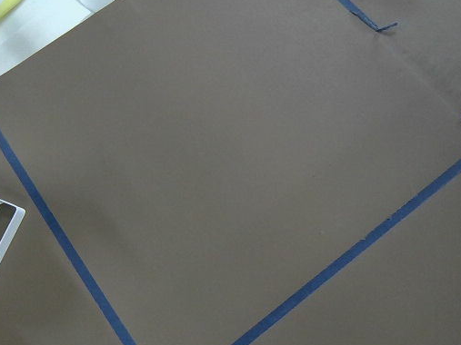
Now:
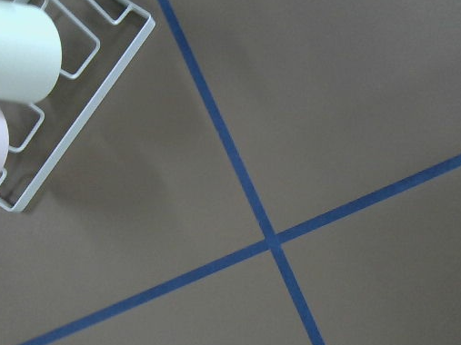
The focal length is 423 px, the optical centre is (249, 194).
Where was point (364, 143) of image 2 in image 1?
[233, 284]
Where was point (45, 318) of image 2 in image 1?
out of view
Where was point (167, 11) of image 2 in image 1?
[35, 198]
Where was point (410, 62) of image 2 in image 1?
[258, 200]
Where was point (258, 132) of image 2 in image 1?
[135, 294]
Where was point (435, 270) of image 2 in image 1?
out of view
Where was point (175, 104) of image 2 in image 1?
[53, 285]
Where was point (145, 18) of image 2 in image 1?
[14, 208]
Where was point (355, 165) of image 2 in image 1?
[230, 307]
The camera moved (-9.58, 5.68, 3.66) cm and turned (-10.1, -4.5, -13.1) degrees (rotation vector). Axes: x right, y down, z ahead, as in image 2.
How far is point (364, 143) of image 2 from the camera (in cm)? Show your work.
Same point in image 1: (233, 284)
Lens distortion: small
Corrected for the turn = (233, 284) rotated by (10.1, 4.5, 13.1) degrees = (255, 207)
Disparity in x = 255 − 364 = -109 px
Pixels from centre = 255 − 249 = 6 px
Depth = (focal length × move right − pixels from centre × move ahead) ÷ disparity = (423 × (-9.58) − 6 × 3.66) ÷ (-109) = (-4052.34 − 21.96) ÷ (-109) = -4074.3 ÷ (-109) = 37.4 cm
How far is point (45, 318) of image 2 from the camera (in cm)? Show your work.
Same point in image 1: out of view, so can't triangulate
Estimated depth ≈ 38.1 cm
